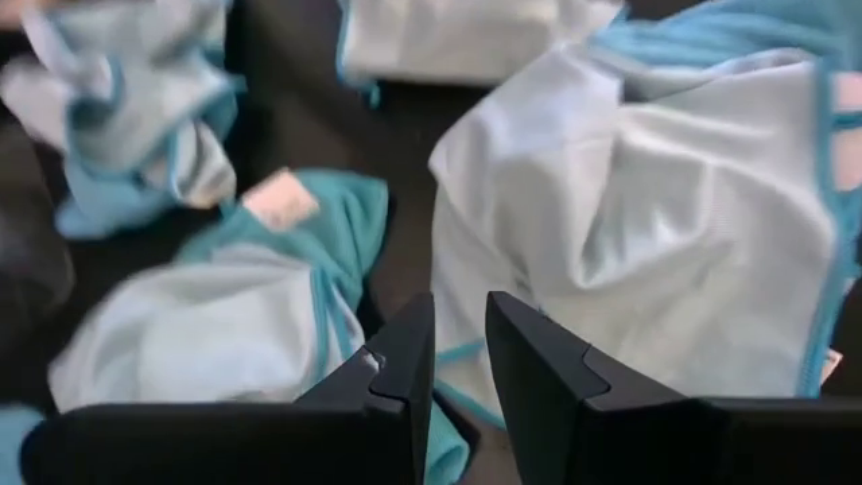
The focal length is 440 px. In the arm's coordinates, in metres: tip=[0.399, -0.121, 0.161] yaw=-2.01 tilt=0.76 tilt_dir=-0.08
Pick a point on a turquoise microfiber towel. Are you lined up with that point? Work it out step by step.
Turquoise microfiber towel: pixel (24, 419)
Going straight down, the gripper lands at: (535, 361)
Offset right in the picture ≈ -0.376 m
Offset up in the picture ≈ -0.039 m
Picture right, in the arm's axes = (cos(yaw), sin(yaw)) = (cos(-2.01), sin(-2.01)) = (-0.425, -0.905)
Picture up, in the arm's axes = (-sin(yaw), cos(yaw)) = (0.905, -0.425)
Move = offset right * picture right + offset up * picture up = -0.376 * (-0.425, -0.905) + (-0.039) * (0.905, -0.425) = (0.125, 0.357) m
Target = tip + move = (0.399, -0.121) + (0.125, 0.357) = (0.524, 0.236) m
Distance to move = sqrt(0.125^2 + 0.357^2) = 0.378 m
Lined up (within 0.02 m)? 0.378 >= 0.02, so no
